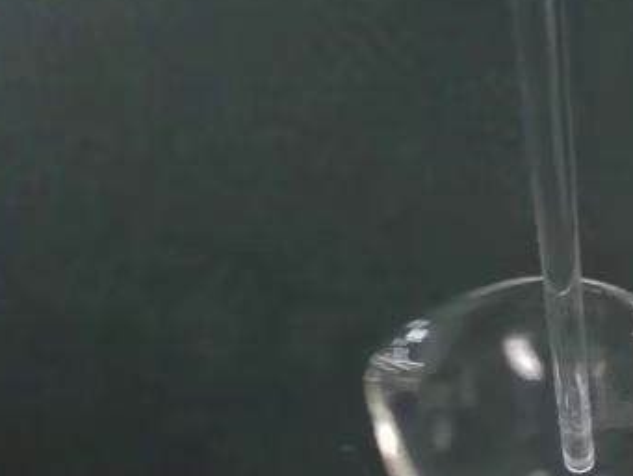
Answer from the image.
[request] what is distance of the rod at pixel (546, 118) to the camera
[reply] 0.417 m.
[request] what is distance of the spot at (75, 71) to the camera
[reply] 0.499 m.
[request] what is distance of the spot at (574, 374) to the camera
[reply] 0.264 m.
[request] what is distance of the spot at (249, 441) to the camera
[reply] 0.358 m.
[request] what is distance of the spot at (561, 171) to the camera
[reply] 0.399 m.
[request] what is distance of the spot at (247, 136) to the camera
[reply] 0.449 m.
